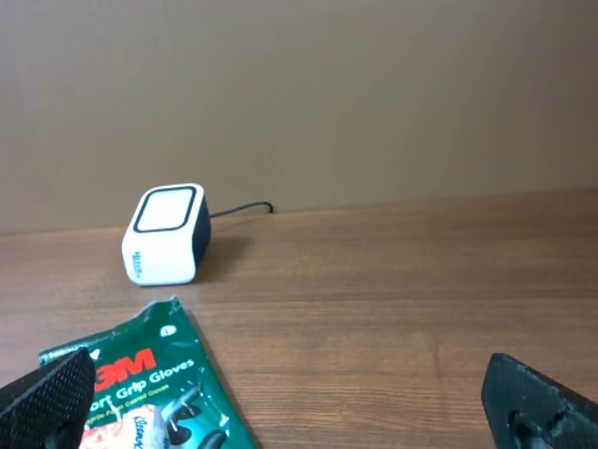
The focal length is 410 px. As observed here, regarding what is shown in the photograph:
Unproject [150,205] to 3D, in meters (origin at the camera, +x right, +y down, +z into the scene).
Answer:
(-0.194, -0.025, 0.520)

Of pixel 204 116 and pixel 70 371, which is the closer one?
pixel 70 371

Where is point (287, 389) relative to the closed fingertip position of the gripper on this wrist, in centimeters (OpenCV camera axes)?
(-0.7, 9.9, 23.1)

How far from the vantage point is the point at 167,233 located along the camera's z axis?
0.475 m

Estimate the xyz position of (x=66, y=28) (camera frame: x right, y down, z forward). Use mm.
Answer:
(-320, -270, 542)

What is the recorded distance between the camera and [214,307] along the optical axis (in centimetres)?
43.8

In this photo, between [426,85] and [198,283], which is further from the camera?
[426,85]

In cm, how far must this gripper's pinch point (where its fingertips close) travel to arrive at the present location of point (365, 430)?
22.5

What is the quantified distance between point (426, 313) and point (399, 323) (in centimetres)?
3.0

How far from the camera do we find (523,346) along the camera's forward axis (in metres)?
0.338

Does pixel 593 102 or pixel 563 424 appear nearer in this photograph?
pixel 563 424

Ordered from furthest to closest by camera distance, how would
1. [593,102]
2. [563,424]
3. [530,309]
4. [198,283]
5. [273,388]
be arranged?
1. [593,102]
2. [198,283]
3. [530,309]
4. [273,388]
5. [563,424]

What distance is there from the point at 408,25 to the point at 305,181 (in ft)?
0.816

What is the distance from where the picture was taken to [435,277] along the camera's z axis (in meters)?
0.440

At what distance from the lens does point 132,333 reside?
387mm

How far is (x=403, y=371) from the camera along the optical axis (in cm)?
33.0

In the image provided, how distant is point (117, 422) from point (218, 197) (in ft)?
1.298

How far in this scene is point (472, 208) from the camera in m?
0.572

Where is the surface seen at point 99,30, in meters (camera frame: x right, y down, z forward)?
(-0.273, -0.265, 0.540)

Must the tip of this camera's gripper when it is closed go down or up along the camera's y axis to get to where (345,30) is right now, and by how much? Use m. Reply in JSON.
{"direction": "up", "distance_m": 0.283}

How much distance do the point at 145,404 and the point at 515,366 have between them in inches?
11.59

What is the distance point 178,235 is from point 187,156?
18.6cm

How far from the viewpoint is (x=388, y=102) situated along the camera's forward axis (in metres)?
0.553

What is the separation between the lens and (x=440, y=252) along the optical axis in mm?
482

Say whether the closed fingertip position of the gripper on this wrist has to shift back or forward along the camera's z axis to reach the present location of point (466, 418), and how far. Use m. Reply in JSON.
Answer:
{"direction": "forward", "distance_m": 0.190}

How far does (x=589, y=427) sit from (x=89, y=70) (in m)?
0.659

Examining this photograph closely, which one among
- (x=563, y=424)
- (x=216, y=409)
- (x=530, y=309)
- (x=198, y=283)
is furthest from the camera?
(x=198, y=283)
